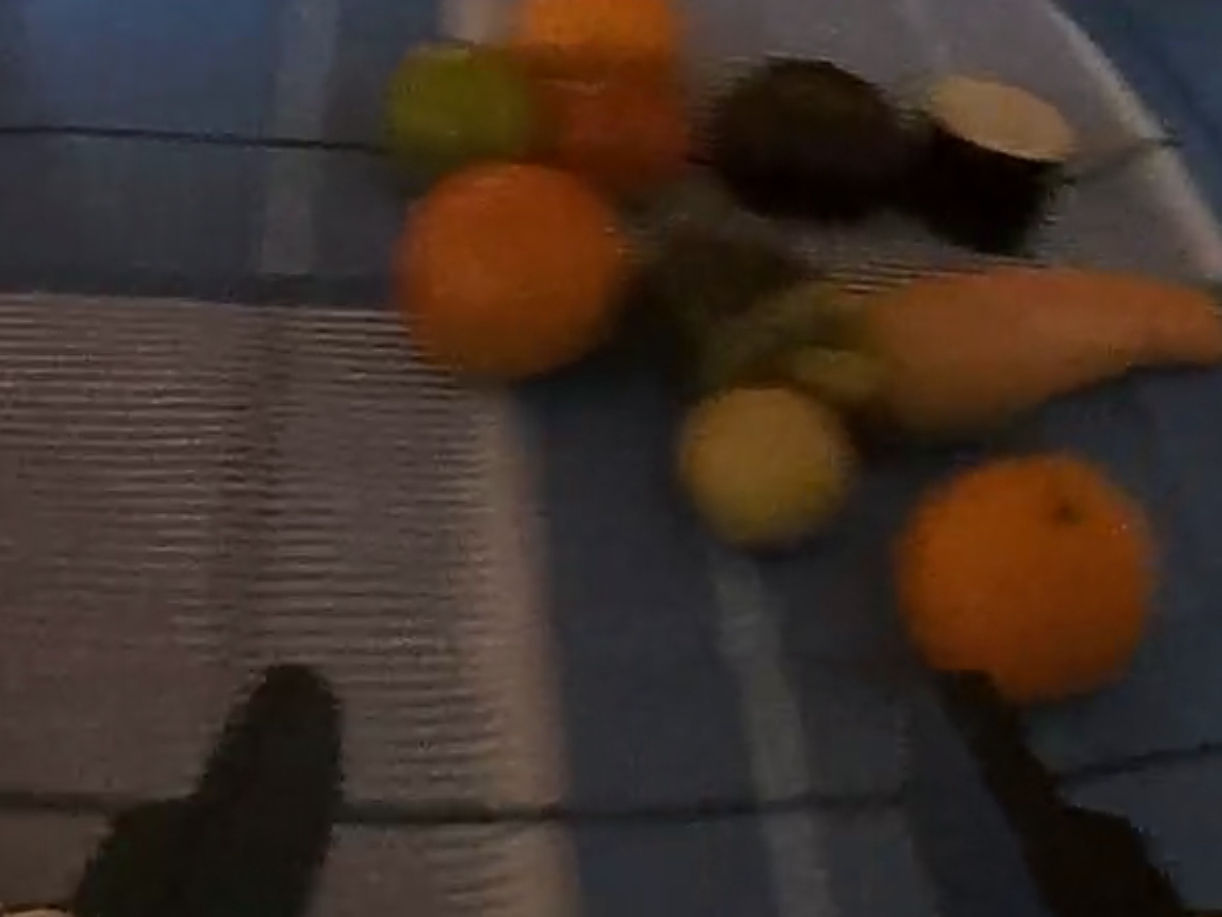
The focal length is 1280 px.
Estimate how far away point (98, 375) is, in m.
0.211
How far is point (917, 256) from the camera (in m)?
0.274
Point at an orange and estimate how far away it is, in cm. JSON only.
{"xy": [1029, 562], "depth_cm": 18.1}
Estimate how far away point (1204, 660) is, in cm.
20.4
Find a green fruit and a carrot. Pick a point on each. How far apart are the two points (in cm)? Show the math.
Green fruit: at (464, 102), depth ≈ 24.9 cm
Carrot: at (984, 346), depth ≈ 22.4 cm
Difference across the image ≈ 10.8 cm
Depth difference = 24.9 - 22.4 = 2.5 cm
Distance = √(difference across the image² + depth difference²) = √(10.8² + 2.5²) = 11.1 cm
